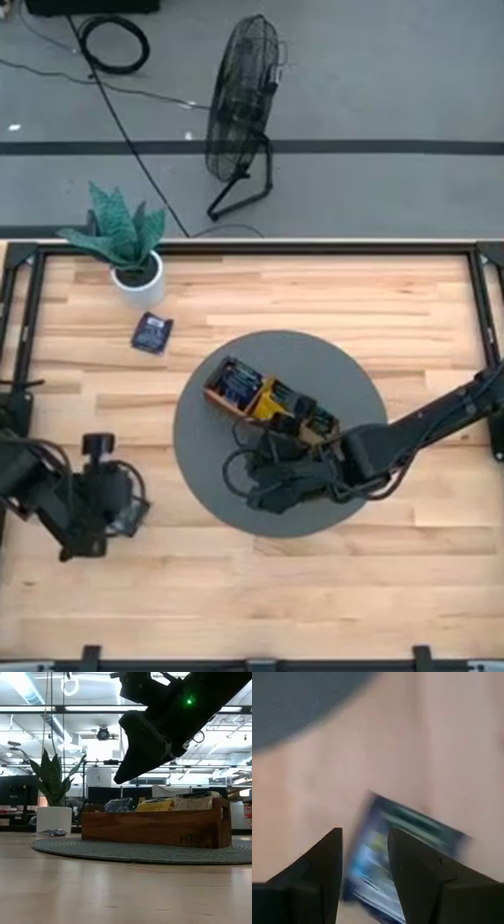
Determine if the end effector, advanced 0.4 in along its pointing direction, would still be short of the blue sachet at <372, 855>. Yes
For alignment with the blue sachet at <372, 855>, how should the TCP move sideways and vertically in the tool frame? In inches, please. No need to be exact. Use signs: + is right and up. 0, -1
